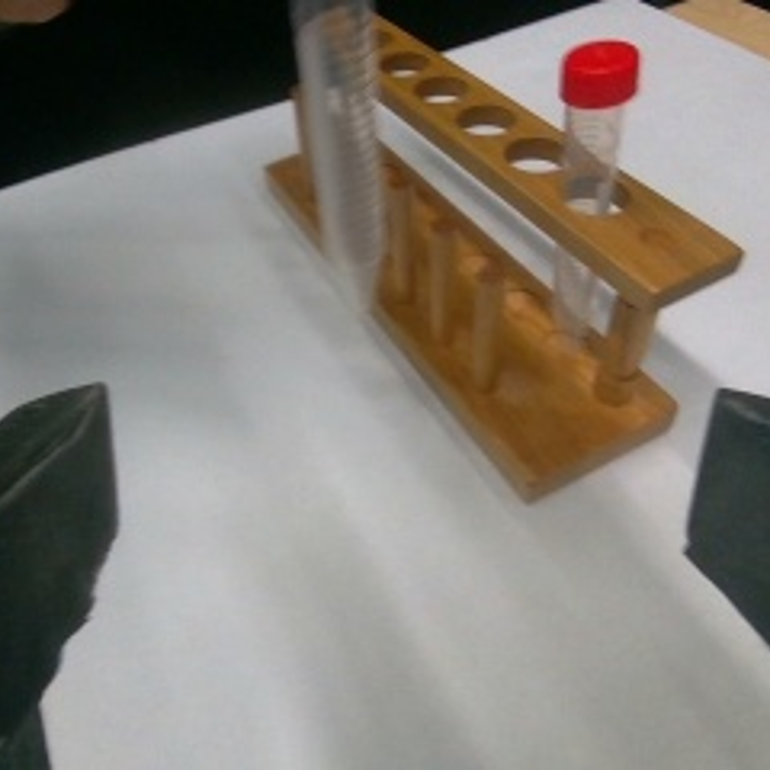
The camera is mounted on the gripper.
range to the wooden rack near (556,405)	26.0 cm
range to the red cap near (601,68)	18.8 cm
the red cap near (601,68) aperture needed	1.9 cm
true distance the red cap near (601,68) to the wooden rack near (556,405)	11.9 cm
